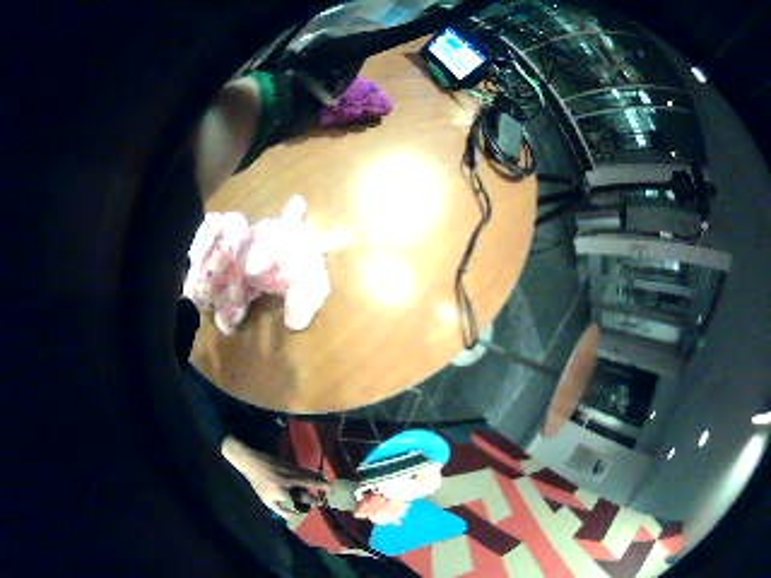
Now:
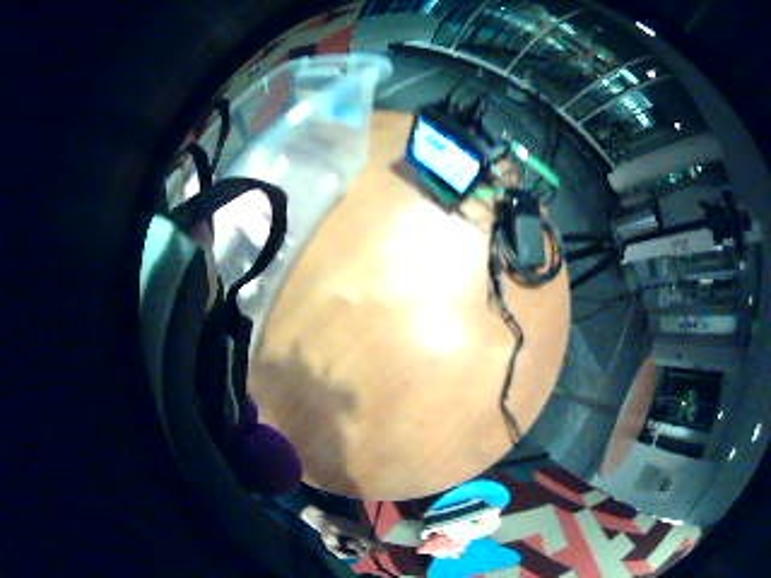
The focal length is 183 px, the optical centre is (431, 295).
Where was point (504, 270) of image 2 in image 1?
[481, 151]
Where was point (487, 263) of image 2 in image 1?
[467, 138]
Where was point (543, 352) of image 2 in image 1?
[505, 244]
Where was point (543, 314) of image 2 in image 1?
[509, 206]
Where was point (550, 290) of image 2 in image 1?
[518, 188]
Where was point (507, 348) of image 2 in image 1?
[472, 221]
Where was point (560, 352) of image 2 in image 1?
[519, 260]
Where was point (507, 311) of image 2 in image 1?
[478, 182]
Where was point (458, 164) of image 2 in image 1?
[465, 59]
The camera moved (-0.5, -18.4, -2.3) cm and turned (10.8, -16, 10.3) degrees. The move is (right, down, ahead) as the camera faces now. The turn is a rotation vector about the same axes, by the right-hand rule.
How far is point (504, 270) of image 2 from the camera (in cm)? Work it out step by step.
In image 1: (481, 151)
Lens distortion: too large to triangulate
Estimated depth ≈ 30.4 cm
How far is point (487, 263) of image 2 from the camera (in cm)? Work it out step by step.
In image 1: (467, 138)
Lens distortion: too large to triangulate
Estimated depth ≈ 30.0 cm
